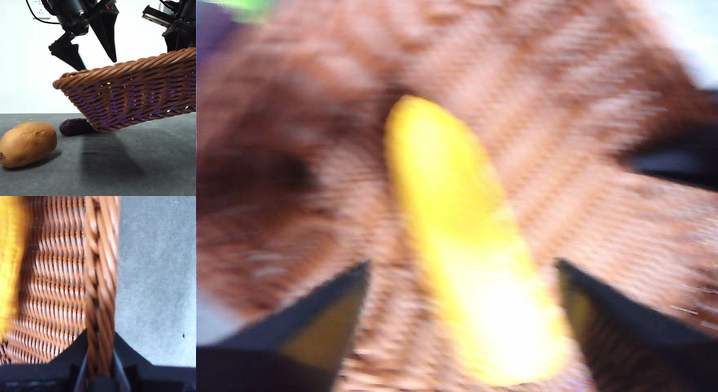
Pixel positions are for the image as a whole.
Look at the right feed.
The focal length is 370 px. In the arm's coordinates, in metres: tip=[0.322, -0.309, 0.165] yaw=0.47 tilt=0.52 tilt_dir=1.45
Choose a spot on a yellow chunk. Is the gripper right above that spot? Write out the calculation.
Yellow chunk: at (465, 262)
Spot straight below the gripper: (435, 260)
Offset right in the image ~ 0.014 m
Offset up in the image ~ -0.001 m
Image right, in the arm's axes = (cos(yaw), sin(yaw)) = (cos(0.47), sin(0.47)) = (0.892, 0.453)
Image up, in the arm's axes = (-sin(yaw), cos(yaw)) = (-0.453, 0.892)
Move = offset right * image right + offset up * image up = 0.014 * (0.892, 0.453) + (-0.001) * (-0.453, 0.892) = (0.013, 0.005) m
New position = tip + move = (0.322, -0.309) + (0.013, 0.005) = (0.335, -0.304) m
Length of the move = sqrt(0.013**2 + 0.005**2) = 0.014 m
Lined up (within 0.02 m)? 0.014 < 0.02, so yes
